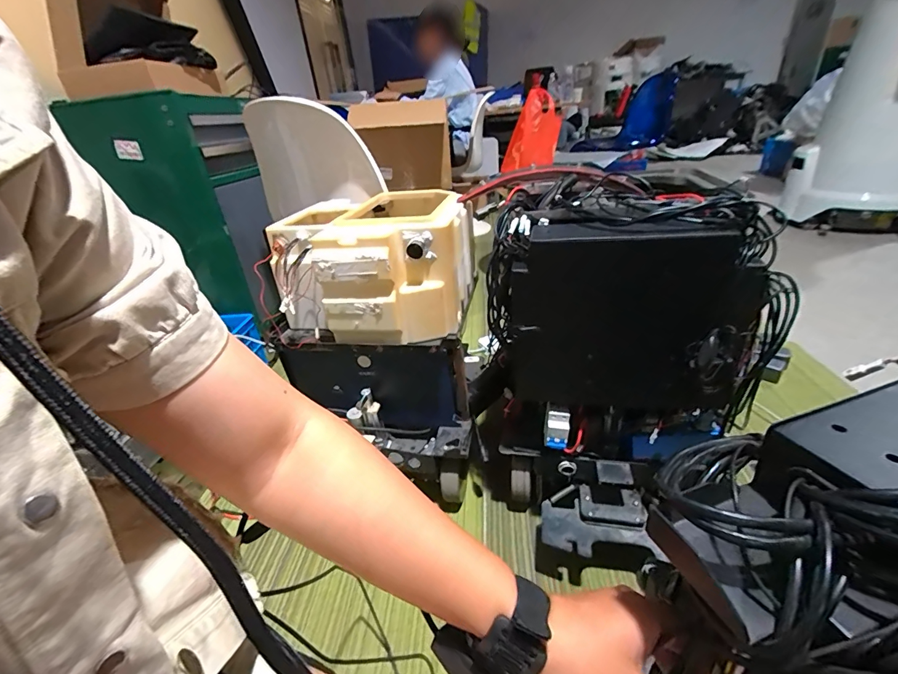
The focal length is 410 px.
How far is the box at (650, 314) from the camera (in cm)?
62.8
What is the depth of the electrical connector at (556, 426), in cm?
72.2
